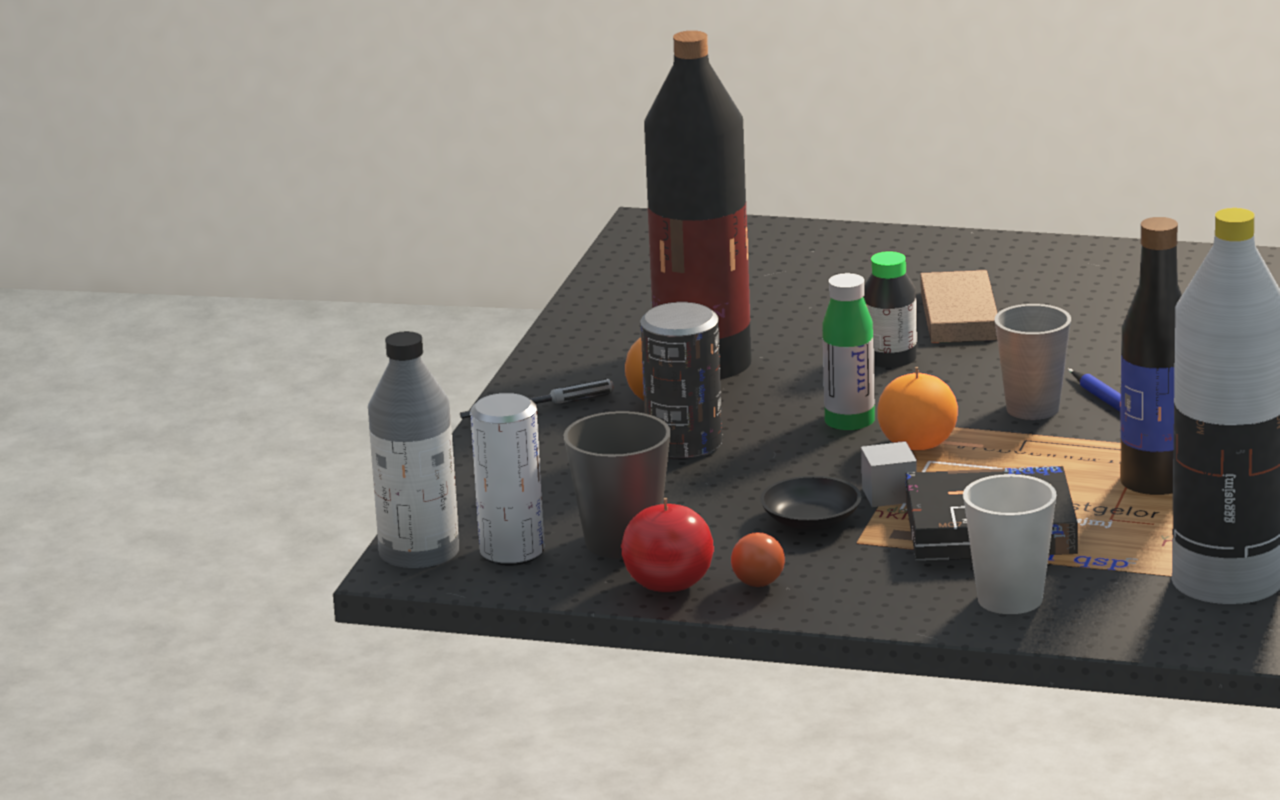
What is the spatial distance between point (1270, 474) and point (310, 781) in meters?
1.886

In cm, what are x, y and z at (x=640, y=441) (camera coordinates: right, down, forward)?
(0.0, 3.4, 325.3)

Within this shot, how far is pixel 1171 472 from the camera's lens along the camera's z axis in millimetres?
3284

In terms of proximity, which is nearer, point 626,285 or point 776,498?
point 776,498

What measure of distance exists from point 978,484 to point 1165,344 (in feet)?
0.755

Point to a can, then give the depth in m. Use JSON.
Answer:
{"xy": [683, 376], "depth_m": 3.358}

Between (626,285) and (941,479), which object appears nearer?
(941,479)

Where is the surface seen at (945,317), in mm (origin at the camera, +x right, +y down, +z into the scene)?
(278, -75, 3601)

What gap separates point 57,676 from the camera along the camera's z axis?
16.279 ft

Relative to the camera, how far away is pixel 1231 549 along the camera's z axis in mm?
3088

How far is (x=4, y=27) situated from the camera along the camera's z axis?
5957 millimetres

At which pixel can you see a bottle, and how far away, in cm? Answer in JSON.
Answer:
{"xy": [1150, 364], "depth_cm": 324.4}

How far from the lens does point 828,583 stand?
3.171 metres

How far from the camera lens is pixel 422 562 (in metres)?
3.226

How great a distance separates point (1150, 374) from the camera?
3247mm

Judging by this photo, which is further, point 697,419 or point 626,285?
point 626,285

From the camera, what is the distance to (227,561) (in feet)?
17.184

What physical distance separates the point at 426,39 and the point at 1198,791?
185.7cm

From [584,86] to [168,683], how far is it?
51.17 inches
